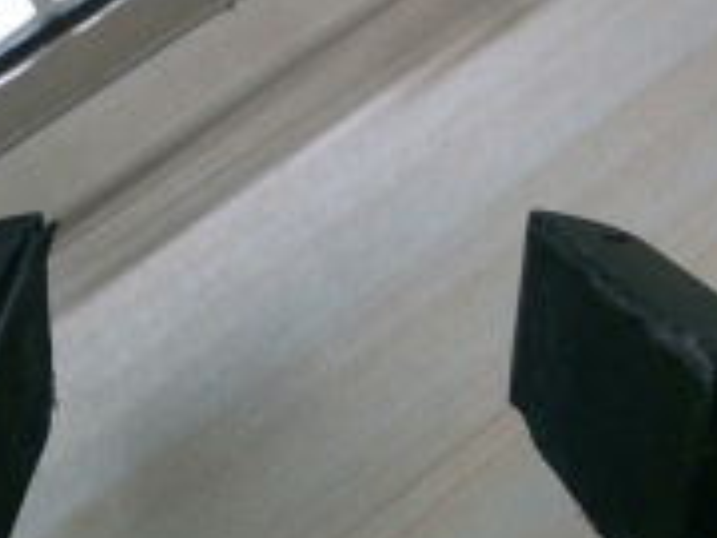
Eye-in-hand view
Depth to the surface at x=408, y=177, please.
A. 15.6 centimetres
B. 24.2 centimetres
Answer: A
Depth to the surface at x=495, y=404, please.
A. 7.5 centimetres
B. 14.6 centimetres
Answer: B
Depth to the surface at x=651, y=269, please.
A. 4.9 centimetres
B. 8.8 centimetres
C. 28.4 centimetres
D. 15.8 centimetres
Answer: B
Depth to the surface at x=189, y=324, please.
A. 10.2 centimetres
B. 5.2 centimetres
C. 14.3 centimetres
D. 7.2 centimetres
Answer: C
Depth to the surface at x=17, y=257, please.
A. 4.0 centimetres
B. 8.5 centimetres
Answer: B
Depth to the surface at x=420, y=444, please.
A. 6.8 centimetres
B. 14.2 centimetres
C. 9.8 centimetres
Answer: B
